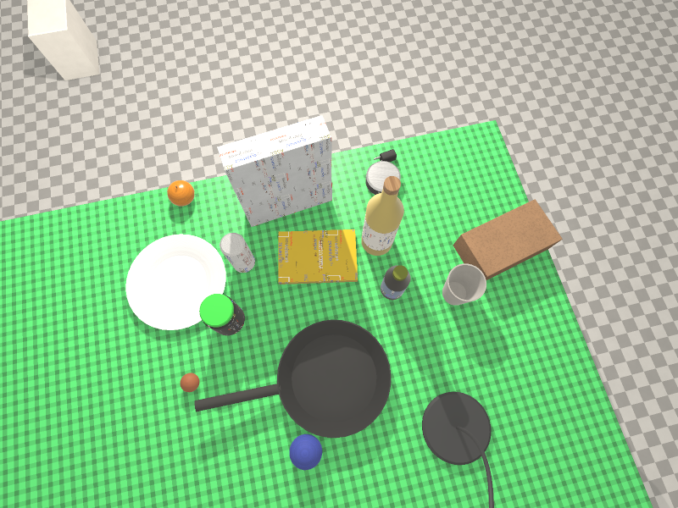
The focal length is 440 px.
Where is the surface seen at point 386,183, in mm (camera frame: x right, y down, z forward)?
(84, -126, 791)

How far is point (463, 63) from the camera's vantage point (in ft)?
6.94

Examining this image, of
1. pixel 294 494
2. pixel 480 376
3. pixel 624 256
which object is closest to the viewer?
pixel 294 494

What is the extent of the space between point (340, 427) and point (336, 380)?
9.6 cm

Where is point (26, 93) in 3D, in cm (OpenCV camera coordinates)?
(-143.1, -73.6, 203.7)

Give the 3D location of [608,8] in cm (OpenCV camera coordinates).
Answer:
(135.5, -123.2, 223.2)

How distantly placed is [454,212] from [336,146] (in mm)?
991

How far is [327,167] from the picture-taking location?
0.94 metres

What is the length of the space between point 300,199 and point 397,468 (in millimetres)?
622

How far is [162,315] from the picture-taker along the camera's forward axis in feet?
3.30

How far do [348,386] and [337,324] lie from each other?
5.33 inches

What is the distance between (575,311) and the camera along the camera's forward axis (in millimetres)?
1750

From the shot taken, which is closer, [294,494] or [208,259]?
[294,494]

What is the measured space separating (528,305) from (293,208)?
0.60 m

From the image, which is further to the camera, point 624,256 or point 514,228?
point 624,256

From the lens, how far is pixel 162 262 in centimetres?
105.0

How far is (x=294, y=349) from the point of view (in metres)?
0.97

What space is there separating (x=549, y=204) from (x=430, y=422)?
1.32 meters

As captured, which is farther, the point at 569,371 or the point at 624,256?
the point at 624,256

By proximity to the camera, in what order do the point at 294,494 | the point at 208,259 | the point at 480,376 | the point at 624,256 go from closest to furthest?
the point at 294,494 < the point at 480,376 < the point at 208,259 < the point at 624,256

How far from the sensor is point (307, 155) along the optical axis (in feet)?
2.85

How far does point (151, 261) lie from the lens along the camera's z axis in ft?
3.43

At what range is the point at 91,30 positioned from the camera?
7.070 ft
